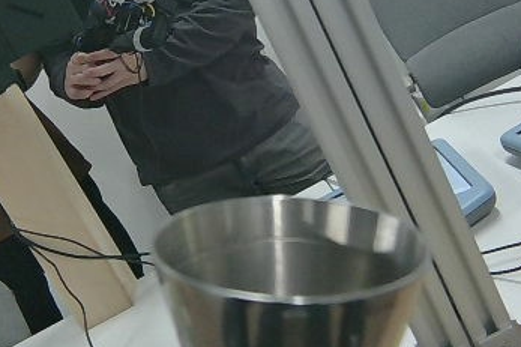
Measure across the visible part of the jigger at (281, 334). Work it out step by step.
Actual span ≈ 5.5 cm
Edge pixels: (177, 334), (401, 334)
Apparent span = 401 - 177 = 224 px
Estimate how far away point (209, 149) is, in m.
1.414
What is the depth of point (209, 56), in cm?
133.2
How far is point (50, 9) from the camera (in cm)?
101.0
